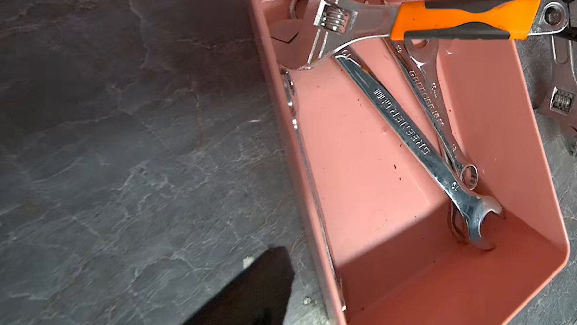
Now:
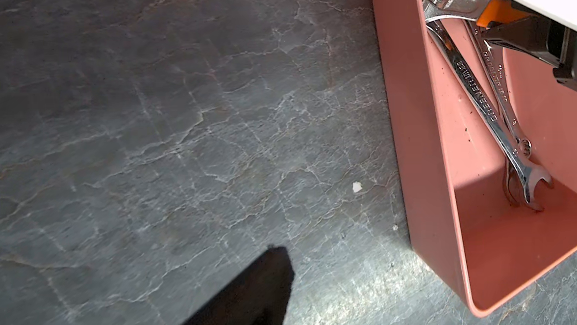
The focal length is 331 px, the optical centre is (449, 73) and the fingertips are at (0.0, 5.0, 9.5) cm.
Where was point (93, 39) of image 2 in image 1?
out of view
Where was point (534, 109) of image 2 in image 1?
[477, 129]
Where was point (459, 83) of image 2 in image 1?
[380, 115]
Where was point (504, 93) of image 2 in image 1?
[440, 115]
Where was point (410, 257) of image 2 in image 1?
out of view
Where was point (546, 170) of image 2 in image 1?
[496, 199]
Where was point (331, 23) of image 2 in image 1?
[197, 66]
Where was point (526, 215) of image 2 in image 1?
[475, 255]
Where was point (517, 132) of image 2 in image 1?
[459, 160]
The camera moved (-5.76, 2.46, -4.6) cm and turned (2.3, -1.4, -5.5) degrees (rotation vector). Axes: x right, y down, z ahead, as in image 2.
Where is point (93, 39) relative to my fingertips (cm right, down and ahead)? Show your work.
Same point in image 1: out of view, so can't triangulate
Estimated depth ~ 17.6 cm
Right of the camera ~ -19.1 cm
Down from the camera ~ -1.7 cm
Offset = (right, down, depth) - fingertips = (-19.1, -1.7, 17.6) - (0.0, 5.0, 9.5) = (-19.1, -6.7, 8.1) cm
Would closing now pinch that exact spot? no
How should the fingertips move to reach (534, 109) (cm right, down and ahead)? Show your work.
Same point in image 1: (477, 129)
Lens distortion: small
With the camera's turn undone = (477, 129) rotated by (-2.3, 1.4, 5.5) degrees = (479, 146)
Shift in x = 479 - 534 = -55 px
Pixels from centre = 479 - 449 = 30 px
Depth = (focal length * move right - pixels from centre * move ahead) / shift = (331 * (-5.76) - 30 * (-4.6)) / (-55) = (-1906.56 - (-138)) / (-55) = -1768.56 / (-55) = 32.2 cm
Right of the camera ~ 8.2 cm
Down from the camera ~ 3.3 cm
Offset = (right, down, depth) - fingertips = (8.2, 3.3, 32.2) - (0.0, 5.0, 9.5) = (8.2, -1.7, 22.7) cm
Would closing now pinch that exact spot? no
